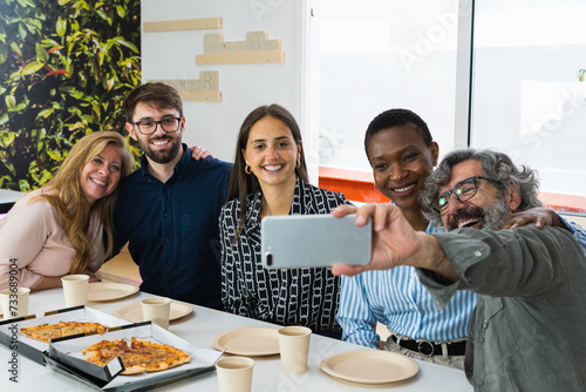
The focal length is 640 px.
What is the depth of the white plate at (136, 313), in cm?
206.4
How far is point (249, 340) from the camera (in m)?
1.78
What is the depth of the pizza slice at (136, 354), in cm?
158.7
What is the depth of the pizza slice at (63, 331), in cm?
178.4
